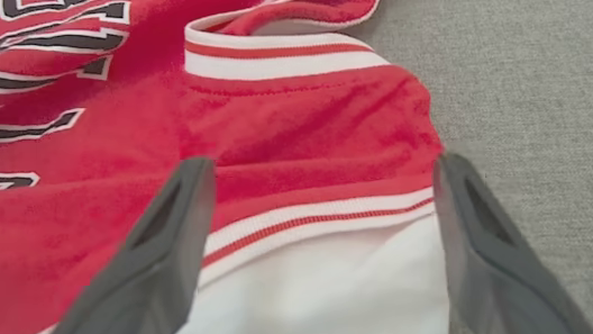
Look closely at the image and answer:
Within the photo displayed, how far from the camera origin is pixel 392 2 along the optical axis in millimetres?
261

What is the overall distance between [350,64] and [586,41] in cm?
10.6

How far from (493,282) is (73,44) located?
19.1 centimetres

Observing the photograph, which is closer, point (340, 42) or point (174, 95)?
point (340, 42)

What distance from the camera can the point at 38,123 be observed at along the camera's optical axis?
226 millimetres

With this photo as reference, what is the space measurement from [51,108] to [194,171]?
0.479 feet

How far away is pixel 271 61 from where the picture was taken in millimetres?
192

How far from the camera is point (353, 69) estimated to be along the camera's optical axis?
0.615 feet

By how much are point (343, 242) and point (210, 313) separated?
4.1 centimetres

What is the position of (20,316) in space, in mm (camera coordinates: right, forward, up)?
(-77, 161, -42)

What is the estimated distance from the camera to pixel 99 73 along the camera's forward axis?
8.94 inches

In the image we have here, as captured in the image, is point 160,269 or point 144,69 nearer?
point 160,269

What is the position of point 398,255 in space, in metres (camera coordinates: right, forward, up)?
(0.028, 0.149, -0.024)

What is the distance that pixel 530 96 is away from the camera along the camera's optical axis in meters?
0.197

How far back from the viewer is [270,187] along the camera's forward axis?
0.571 feet

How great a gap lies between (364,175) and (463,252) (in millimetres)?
86

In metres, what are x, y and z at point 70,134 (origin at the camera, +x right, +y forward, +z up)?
(-0.085, 0.218, 0.013)

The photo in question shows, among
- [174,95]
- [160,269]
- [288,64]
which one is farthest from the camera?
[174,95]

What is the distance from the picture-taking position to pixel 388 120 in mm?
182

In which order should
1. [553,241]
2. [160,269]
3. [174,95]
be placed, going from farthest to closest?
[174,95] → [553,241] → [160,269]

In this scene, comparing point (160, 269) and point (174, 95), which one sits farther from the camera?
point (174, 95)

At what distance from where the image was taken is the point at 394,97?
0.606 feet

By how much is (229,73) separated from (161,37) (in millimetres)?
53
